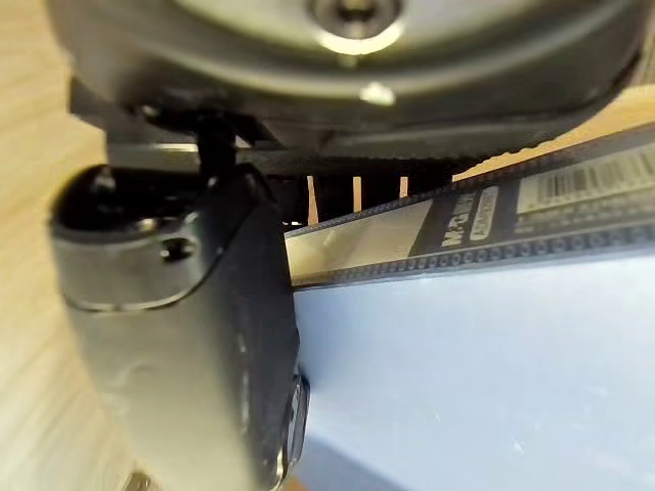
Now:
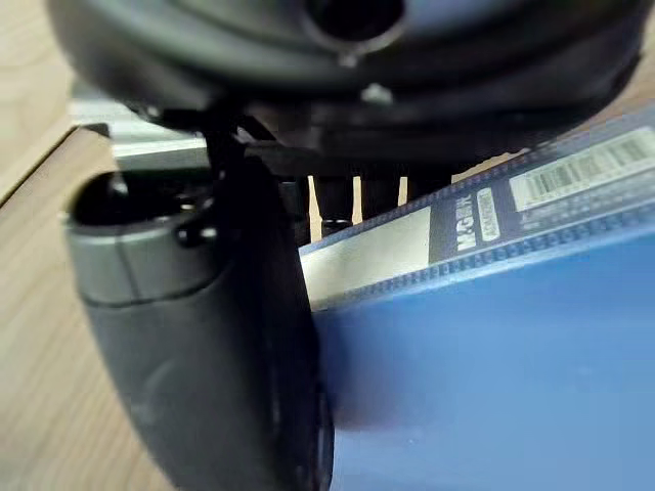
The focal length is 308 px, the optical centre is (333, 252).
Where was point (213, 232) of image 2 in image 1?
moved
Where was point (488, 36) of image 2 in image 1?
on the gripper
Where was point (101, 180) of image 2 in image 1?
on the gripper
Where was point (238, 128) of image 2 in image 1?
on the gripper
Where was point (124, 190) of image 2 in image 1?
on the gripper
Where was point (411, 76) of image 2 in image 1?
on the gripper
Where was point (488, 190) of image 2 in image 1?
on the gripper
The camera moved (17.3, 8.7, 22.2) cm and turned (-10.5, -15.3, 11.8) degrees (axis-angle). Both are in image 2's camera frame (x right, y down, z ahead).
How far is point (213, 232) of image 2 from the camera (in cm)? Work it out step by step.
In image 1: it moved, so can't triangulate
Estimated depth: about 4.5 cm
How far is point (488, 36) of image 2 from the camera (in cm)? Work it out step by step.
In image 1: it moves with the camera, so can't triangulate
Estimated depth: about 3.9 cm
